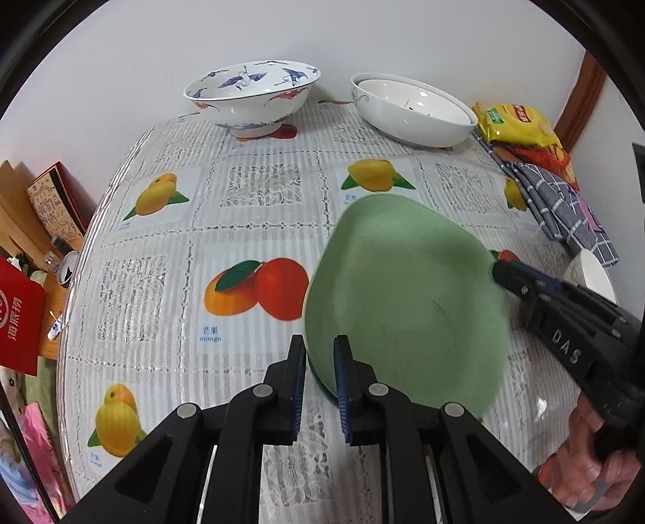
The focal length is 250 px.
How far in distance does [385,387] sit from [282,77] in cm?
41.6

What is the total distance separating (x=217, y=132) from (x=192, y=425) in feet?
1.204

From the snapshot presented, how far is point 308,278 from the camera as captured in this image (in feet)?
0.638

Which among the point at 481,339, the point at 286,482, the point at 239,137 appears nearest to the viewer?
the point at 286,482

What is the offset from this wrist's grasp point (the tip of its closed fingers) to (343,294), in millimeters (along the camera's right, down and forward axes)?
(15, -26, 23)

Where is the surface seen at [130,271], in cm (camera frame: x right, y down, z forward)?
(-17.8, -0.8, 18.6)

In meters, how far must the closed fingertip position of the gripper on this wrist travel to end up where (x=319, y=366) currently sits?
0.011

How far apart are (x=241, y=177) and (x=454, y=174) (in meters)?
0.267

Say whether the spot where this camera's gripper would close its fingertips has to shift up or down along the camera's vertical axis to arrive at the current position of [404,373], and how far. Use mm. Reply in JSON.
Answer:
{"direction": "down", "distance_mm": 24}

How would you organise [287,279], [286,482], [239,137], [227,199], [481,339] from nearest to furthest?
[286,482] < [481,339] < [287,279] < [227,199] < [239,137]

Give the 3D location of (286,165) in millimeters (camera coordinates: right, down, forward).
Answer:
(-37, -130, 258)

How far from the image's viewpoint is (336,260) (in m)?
0.159

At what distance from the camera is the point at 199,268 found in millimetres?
193

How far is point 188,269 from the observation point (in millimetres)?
192

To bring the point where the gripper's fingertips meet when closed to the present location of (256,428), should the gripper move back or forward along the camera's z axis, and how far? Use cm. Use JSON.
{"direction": "back", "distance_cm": 6.8}

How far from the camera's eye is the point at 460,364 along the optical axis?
14.6cm

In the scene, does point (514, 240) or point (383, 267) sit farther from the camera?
point (514, 240)

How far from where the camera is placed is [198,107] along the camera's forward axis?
8.52 inches

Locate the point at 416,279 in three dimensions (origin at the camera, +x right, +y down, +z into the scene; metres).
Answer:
(0.069, 0.000, 0.165)

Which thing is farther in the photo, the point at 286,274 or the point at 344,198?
the point at 344,198

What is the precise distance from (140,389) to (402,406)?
0.187 meters

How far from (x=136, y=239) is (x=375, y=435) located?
0.262 m

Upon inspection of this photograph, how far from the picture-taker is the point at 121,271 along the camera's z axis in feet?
0.607

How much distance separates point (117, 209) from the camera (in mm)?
221

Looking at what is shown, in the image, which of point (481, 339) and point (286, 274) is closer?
point (481, 339)

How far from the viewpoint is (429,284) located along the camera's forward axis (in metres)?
0.165

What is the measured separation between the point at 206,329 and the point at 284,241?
9.7cm
